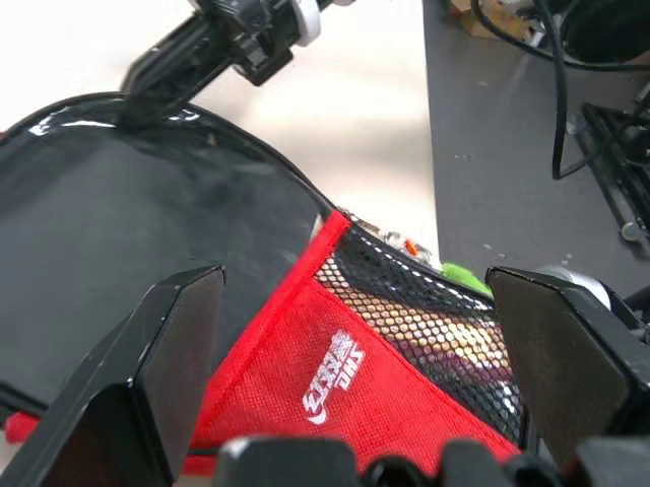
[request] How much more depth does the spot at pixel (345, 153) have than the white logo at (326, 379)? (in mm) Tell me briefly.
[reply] Around 130mm, I think.
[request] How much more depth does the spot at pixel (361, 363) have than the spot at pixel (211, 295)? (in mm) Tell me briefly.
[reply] Around 86mm, I think.
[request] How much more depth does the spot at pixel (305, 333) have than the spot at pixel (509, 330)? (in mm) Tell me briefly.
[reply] Around 90mm, I think.
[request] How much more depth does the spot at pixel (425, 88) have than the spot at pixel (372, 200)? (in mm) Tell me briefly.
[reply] Around 118mm, I think.
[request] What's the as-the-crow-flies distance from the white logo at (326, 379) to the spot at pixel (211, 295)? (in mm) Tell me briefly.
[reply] 97mm or so.
